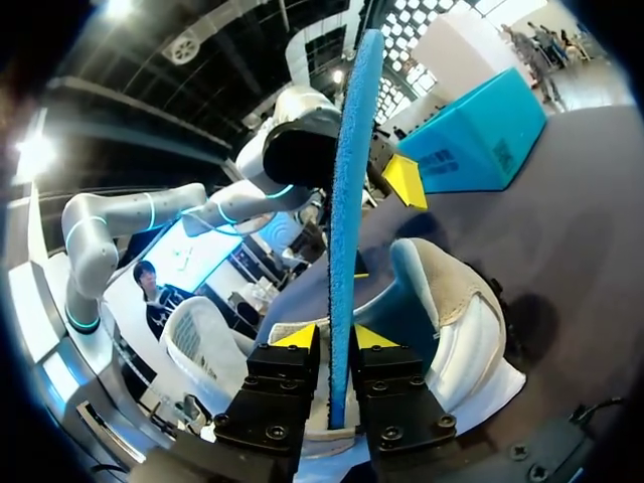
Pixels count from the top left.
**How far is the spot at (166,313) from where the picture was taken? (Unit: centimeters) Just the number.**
119.3

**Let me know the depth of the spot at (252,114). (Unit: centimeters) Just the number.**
507.7

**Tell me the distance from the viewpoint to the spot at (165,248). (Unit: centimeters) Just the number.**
161.4

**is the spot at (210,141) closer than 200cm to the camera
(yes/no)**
no

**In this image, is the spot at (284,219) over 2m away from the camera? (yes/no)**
yes

